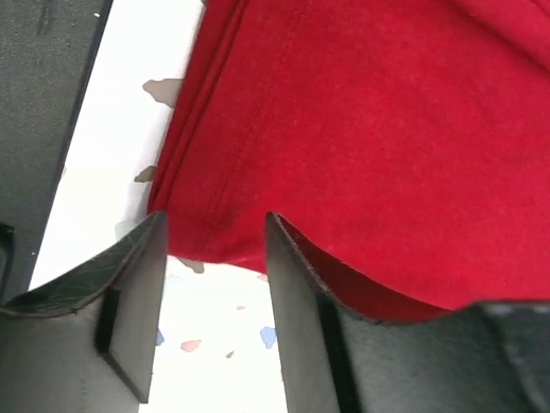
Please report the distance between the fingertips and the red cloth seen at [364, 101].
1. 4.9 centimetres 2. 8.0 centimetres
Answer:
2. 8.0 centimetres
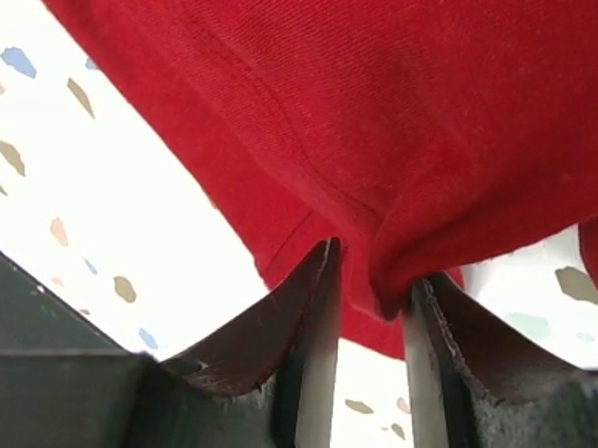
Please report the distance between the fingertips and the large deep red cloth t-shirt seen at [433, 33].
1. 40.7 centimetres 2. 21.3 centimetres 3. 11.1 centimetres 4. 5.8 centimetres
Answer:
4. 5.8 centimetres
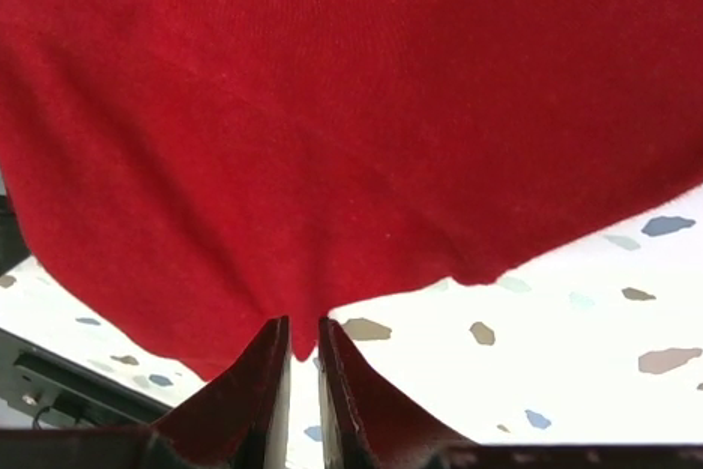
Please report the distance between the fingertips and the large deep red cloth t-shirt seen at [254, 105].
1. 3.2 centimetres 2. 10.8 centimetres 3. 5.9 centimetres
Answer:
3. 5.9 centimetres
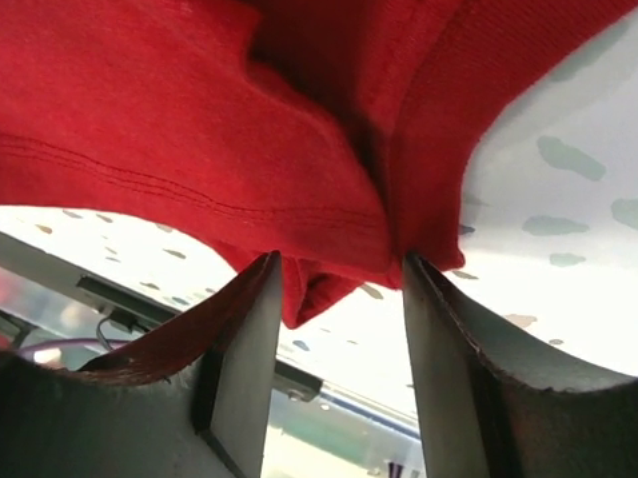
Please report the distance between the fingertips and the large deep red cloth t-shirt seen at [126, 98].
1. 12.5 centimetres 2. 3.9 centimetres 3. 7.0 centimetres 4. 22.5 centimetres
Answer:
3. 7.0 centimetres
